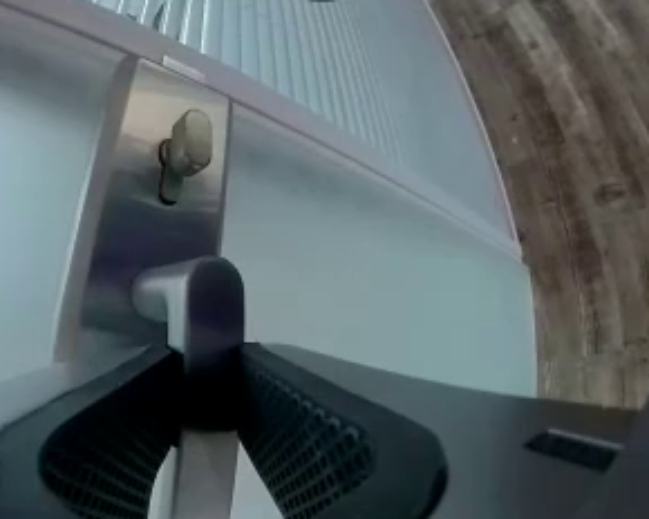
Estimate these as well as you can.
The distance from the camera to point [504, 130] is 1.05 metres.
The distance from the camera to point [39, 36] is 0.12 metres.
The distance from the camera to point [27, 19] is 0.11 metres.
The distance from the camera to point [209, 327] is 0.10 metres.
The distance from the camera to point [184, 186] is 0.13 metres.
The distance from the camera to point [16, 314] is 0.13 metres.
